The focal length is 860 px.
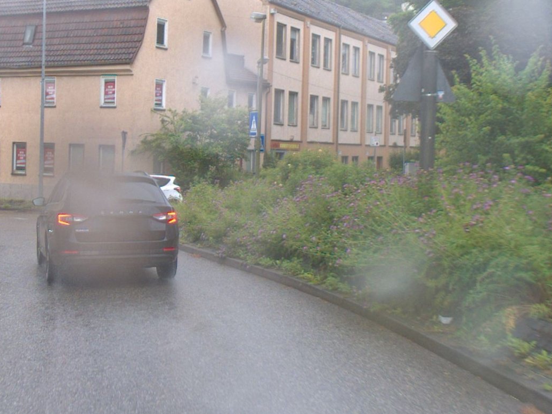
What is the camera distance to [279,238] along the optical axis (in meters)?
12.6

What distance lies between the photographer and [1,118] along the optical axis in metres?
42.0

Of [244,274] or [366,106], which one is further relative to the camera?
[366,106]

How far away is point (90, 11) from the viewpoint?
40028 millimetres

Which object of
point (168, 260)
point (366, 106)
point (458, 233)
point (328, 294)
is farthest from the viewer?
point (366, 106)

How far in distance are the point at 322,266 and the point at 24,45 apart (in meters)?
34.3

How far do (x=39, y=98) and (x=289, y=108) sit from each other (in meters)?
16.7

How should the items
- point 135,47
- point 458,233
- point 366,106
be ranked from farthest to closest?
1. point 366,106
2. point 135,47
3. point 458,233

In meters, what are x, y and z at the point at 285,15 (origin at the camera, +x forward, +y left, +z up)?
(50.99, -0.57, 10.92)

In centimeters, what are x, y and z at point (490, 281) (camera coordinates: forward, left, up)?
(721, -175, -58)

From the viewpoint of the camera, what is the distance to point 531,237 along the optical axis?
7.15 metres

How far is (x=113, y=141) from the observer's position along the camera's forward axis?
38773 mm

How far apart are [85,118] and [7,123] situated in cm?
499

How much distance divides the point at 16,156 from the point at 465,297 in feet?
121

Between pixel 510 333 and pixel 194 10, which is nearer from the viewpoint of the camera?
pixel 510 333

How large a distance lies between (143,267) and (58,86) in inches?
1228

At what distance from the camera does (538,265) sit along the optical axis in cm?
712

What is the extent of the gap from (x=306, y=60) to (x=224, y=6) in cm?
648

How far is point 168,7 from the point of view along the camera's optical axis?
1576 inches

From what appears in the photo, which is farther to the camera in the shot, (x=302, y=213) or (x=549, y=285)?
(x=302, y=213)

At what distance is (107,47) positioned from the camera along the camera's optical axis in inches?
1530

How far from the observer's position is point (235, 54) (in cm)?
5007

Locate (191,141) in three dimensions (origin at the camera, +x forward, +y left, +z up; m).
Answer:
(38.58, 3.82, 2.81)
